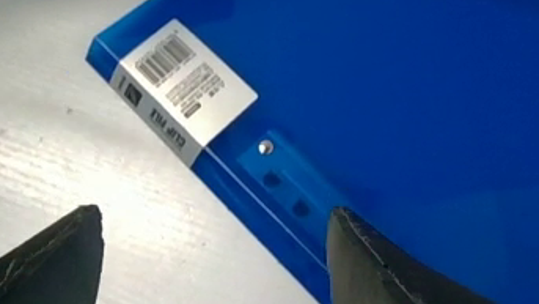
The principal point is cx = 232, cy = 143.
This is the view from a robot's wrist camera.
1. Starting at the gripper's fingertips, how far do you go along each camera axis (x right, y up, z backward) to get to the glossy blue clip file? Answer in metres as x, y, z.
[0.128, 0.047, -0.202]
